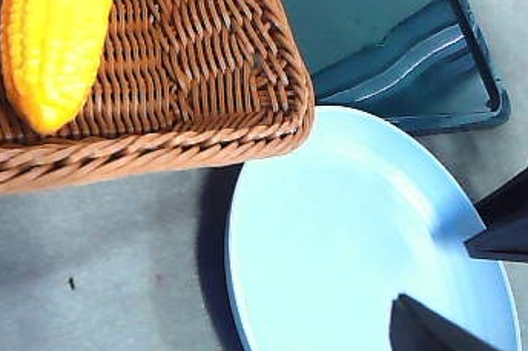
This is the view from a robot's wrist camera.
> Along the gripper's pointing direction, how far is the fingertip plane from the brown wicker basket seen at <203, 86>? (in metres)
0.230 metres
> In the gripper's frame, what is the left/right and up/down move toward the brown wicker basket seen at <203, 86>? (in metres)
right by 0.007 metres; down by 0.021 metres
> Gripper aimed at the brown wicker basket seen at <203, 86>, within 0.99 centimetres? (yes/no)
no
